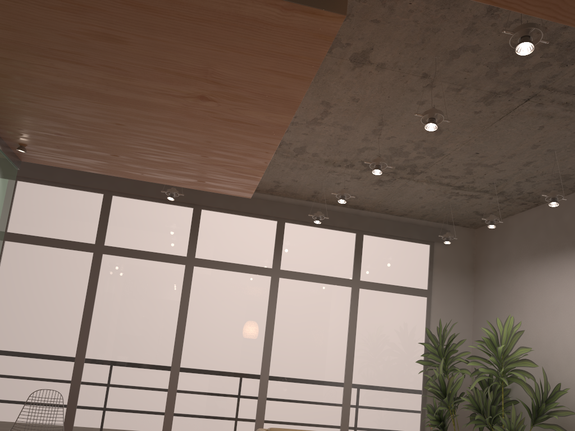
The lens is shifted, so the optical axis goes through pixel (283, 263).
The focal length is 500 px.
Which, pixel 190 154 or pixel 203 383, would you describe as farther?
pixel 203 383

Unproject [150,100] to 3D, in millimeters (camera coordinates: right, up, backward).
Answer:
(-625, 765, -2318)

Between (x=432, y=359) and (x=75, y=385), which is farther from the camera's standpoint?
(x=432, y=359)

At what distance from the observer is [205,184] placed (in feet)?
11.4

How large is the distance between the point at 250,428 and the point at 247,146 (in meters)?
3.84

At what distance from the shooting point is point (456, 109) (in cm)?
362

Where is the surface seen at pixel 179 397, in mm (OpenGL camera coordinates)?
(-1159, -1494, -5521)

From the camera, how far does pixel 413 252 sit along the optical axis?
20.9 feet

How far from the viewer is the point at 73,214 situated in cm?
558

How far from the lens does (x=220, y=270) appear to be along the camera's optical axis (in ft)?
19.1

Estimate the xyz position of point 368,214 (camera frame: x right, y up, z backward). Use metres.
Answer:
(1.08, 0.63, -6.34)

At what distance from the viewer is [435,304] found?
6345 millimetres

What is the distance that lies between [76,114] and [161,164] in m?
0.68

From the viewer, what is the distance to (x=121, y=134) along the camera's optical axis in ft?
9.05

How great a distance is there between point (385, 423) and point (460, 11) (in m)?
4.68

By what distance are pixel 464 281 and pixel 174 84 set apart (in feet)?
17.3

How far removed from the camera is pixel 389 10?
8.80 feet

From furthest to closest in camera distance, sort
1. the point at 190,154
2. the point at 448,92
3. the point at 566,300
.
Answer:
the point at 566,300 > the point at 448,92 > the point at 190,154

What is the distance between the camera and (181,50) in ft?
6.21

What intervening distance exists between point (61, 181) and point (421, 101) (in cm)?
402

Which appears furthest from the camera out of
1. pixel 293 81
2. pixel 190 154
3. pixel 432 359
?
pixel 432 359

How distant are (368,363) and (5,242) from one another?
4.35 meters

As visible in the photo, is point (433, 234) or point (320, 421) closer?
point (320, 421)
